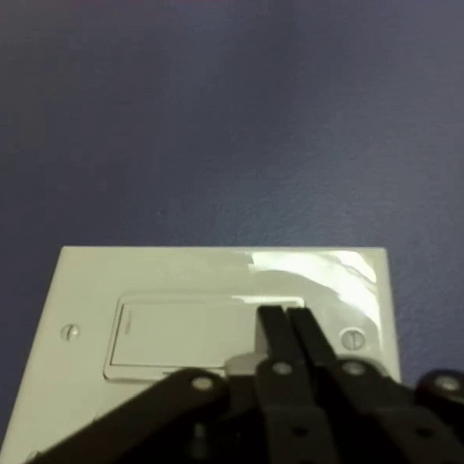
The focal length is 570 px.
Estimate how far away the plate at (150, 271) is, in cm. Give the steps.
Actual size: about 12.9 cm
Edges: (26, 364), (388, 275)
Apparent size = sqrt((388 - 26)^2 + (364 - 275)^2) = 373 px
Depth = focal length * actual size / apparent size = 570 * 12.9 / 373 = 19.7 cm
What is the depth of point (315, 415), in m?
0.102
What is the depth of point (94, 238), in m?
0.230
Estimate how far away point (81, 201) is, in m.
0.245
